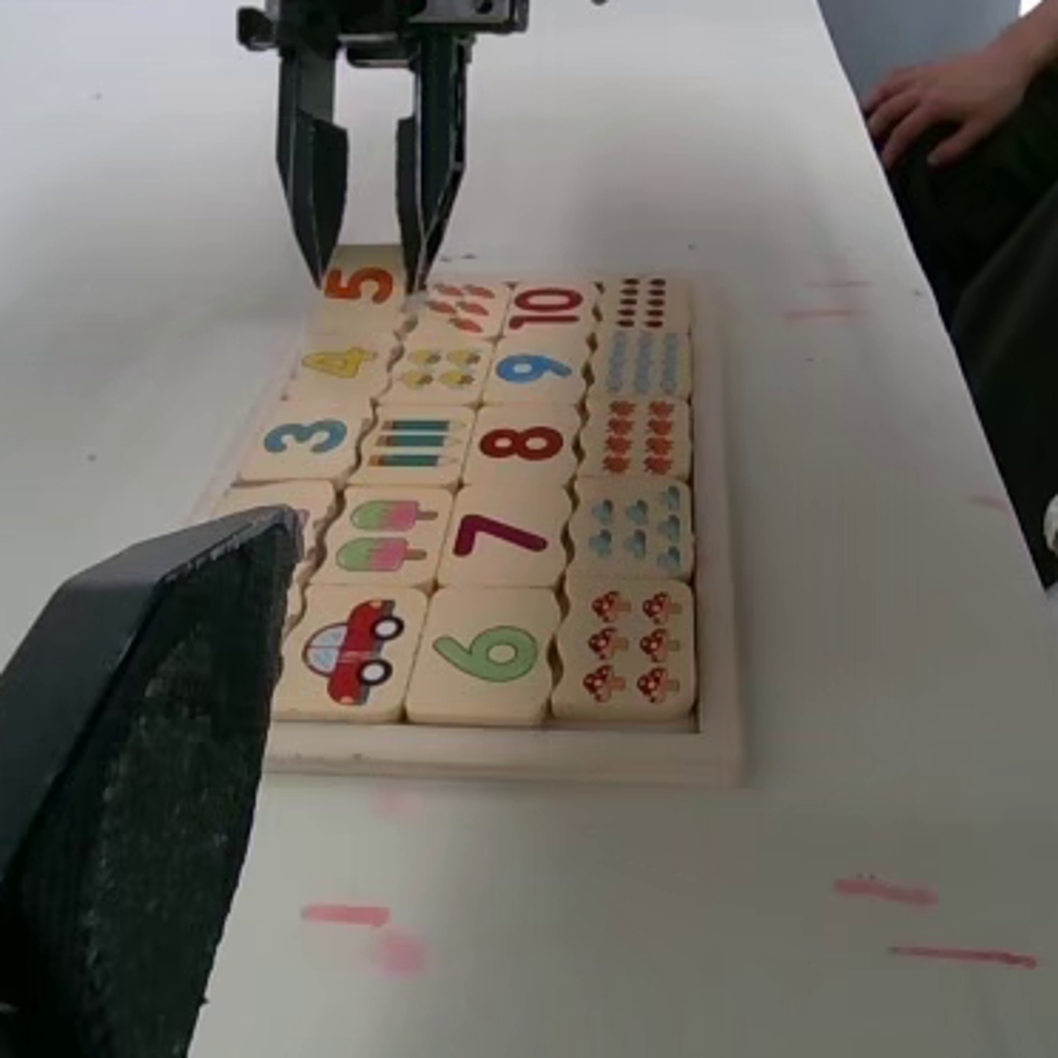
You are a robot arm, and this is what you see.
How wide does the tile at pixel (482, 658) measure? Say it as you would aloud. One inch.
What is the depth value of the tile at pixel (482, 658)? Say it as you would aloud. Nine inches.
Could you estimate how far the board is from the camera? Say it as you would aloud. Ten inches.
